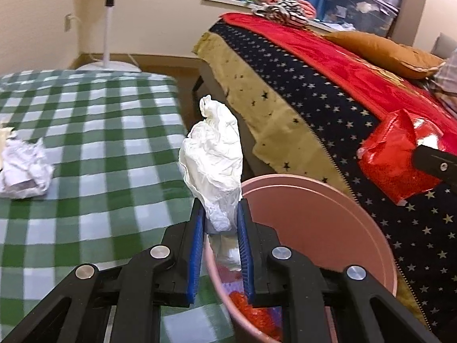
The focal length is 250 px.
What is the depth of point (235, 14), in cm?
93.6
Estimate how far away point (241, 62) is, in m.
0.71
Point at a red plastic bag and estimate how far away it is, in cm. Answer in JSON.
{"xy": [384, 154], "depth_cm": 16.1}
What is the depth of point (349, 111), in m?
0.35
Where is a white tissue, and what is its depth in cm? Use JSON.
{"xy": [211, 158], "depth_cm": 12.3}
